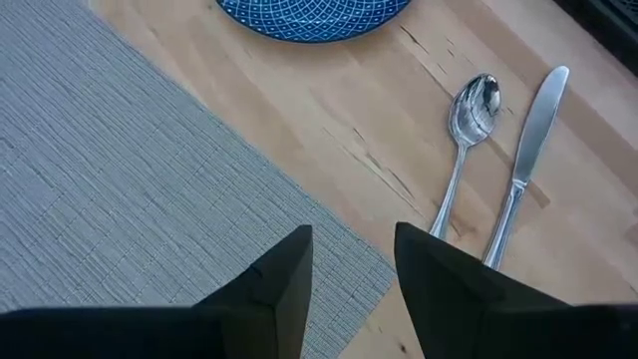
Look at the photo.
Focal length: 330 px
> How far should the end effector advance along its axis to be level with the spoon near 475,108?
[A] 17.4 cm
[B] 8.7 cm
A
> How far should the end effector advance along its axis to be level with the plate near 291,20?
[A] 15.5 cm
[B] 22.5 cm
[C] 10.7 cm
B
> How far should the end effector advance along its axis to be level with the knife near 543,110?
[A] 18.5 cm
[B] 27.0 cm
A
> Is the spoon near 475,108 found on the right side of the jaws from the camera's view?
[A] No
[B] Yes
B
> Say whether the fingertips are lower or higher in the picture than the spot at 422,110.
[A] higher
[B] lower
B
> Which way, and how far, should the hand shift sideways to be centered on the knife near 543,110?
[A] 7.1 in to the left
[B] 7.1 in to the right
B
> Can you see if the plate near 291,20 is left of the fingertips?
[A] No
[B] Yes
B
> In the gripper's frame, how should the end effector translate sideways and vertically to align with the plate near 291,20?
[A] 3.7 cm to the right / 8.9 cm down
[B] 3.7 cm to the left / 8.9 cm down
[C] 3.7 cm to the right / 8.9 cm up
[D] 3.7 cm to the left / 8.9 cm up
D
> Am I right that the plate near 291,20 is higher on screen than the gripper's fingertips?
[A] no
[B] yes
B
